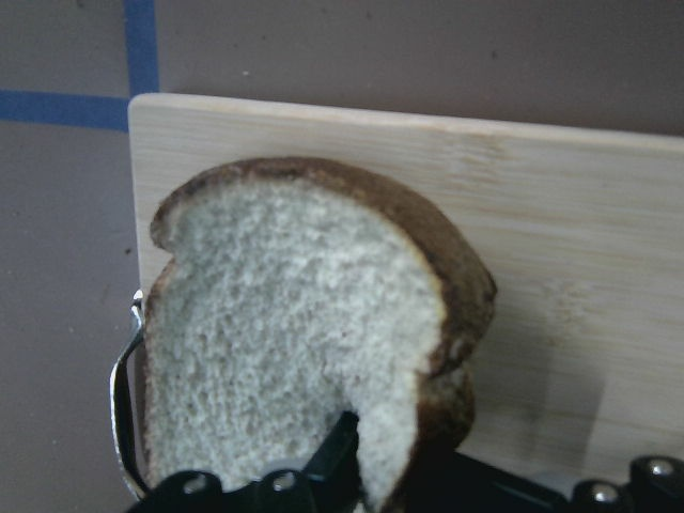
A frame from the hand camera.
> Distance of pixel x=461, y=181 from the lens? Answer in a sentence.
That's 12.3 centimetres.
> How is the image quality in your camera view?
The picture is rather dim and a little soft and grainy, but the main objects are still easy to make out.
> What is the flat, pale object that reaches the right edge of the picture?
It looks like a light wooden cutting board.
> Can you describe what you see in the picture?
Black gripper fingers are at a piece of brown-crusted bread over a light wooden board, with a curved shiny metal object at its left and blue tape lines on the grey-brown surface behind.
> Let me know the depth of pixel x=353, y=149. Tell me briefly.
About 12.7 centimetres from the camera.
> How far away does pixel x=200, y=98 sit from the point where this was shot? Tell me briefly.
About 13.8 centimetres.
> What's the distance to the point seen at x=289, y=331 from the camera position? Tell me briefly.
Roughly 12.6 centimetres.
